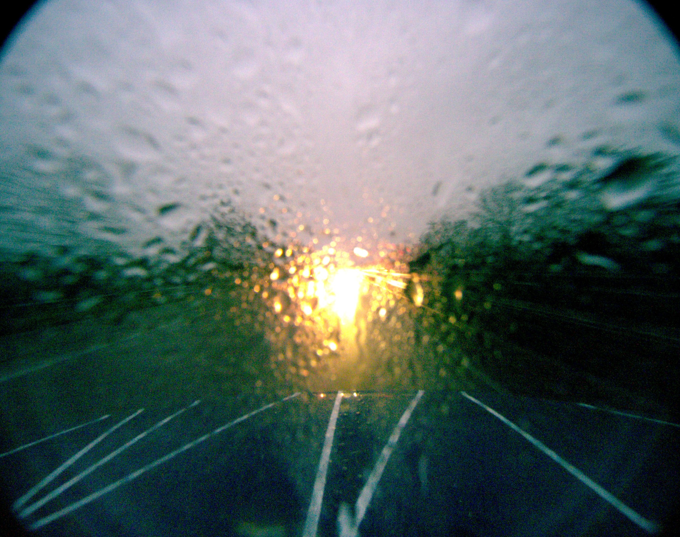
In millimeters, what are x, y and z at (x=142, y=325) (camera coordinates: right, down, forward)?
(-6665, 1806, 7993)

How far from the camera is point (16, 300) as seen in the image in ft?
61.4

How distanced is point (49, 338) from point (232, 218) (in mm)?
28700

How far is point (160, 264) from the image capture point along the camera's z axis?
40.8 meters

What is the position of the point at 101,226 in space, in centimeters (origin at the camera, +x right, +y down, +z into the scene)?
(-1344, -249, 1339)

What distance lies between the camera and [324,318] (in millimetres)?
7986

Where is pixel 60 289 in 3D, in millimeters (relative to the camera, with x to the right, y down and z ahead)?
(-29996, 1921, 25560)

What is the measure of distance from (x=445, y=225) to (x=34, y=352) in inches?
1956

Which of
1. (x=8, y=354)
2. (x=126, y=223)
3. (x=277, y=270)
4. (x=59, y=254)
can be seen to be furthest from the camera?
(x=277, y=270)

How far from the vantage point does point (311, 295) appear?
50.8ft

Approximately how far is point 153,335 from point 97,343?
1.11 metres

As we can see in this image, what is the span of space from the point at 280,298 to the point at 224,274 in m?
24.5

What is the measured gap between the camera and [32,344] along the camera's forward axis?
20.1 feet

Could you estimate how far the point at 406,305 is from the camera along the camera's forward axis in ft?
34.3

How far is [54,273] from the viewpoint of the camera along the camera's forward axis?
30465 millimetres

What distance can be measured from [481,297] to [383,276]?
50.4 ft

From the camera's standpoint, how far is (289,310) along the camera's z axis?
977 centimetres

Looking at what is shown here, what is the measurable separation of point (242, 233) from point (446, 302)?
3235 cm

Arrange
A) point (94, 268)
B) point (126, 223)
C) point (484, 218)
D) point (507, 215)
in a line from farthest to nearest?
1. point (94, 268)
2. point (484, 218)
3. point (507, 215)
4. point (126, 223)

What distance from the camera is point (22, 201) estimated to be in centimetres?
975

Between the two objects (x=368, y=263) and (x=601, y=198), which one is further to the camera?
(x=368, y=263)

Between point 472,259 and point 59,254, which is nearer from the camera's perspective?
point 59,254

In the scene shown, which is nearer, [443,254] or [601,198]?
[601,198]
